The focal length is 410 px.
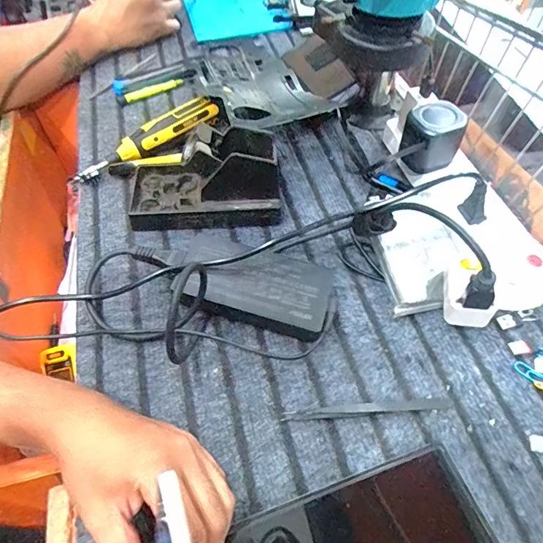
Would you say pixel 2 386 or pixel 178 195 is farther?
pixel 178 195

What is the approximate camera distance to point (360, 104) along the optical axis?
1.776 feet

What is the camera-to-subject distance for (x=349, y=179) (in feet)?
1.605

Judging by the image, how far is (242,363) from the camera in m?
0.357

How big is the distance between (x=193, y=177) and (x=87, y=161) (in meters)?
0.149

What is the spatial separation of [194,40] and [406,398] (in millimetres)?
629

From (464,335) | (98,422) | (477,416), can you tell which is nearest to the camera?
(98,422)

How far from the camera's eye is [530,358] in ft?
1.176

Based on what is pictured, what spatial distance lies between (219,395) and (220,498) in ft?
0.301

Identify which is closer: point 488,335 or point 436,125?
point 488,335

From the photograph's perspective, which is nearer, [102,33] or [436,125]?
[436,125]

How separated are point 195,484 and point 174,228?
0.270 metres

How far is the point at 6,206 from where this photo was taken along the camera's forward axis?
1.552 feet

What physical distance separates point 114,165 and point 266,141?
0.627 ft

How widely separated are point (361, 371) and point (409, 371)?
40 millimetres

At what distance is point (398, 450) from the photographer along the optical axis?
1.040 ft

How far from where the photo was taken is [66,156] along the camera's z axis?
0.717m

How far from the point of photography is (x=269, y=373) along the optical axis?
35.2cm

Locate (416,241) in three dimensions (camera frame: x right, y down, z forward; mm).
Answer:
(139, -28, 403)

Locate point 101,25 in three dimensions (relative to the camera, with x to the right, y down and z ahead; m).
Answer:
(-0.241, -0.348, 0.585)

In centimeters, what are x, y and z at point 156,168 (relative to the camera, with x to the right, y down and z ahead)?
(-13.3, -11.8, 47.7)

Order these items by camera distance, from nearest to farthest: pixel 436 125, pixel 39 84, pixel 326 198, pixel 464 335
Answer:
1. pixel 464 335
2. pixel 436 125
3. pixel 326 198
4. pixel 39 84

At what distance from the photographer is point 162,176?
473 mm
